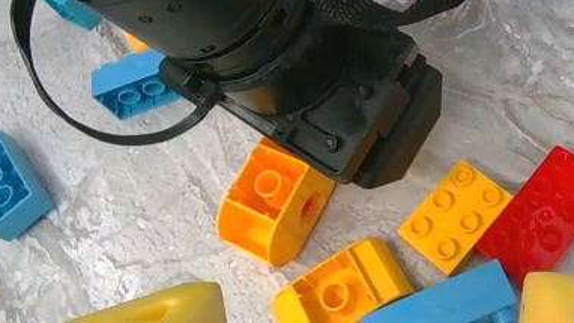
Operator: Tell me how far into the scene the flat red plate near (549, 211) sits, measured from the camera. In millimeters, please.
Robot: 265 millimeters
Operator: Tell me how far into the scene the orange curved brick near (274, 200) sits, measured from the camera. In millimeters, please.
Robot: 277 millimeters
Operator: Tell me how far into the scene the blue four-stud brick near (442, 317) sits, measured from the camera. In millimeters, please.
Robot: 240 millimeters
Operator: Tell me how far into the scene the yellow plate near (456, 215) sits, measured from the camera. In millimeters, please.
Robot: 272 millimeters
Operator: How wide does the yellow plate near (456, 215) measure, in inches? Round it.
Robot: 1 inch
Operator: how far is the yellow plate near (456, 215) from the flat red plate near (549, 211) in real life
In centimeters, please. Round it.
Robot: 4 centimeters
